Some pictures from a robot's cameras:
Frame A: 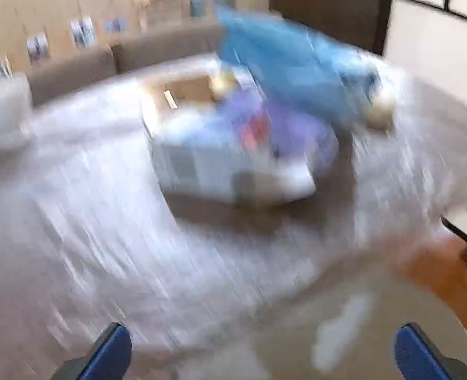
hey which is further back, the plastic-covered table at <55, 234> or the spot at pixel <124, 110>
The spot at pixel <124, 110>.
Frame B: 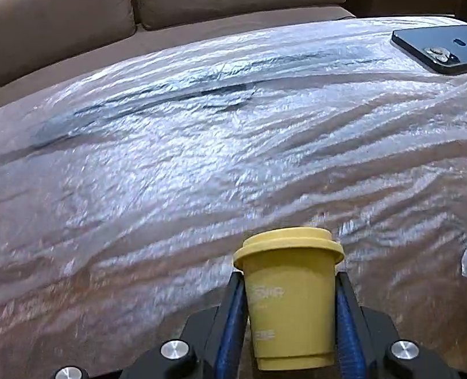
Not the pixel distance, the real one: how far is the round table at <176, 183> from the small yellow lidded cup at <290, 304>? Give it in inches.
3.7 inches.
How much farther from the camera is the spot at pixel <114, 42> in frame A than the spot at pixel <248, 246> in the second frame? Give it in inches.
50.6 inches.
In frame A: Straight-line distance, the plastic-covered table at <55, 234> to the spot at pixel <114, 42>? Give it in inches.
58.3 inches.
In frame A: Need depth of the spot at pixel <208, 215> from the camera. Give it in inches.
8.2 inches.
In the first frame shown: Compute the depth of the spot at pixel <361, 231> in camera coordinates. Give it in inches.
7.5 inches.
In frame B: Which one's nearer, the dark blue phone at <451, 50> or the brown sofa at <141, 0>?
The dark blue phone.
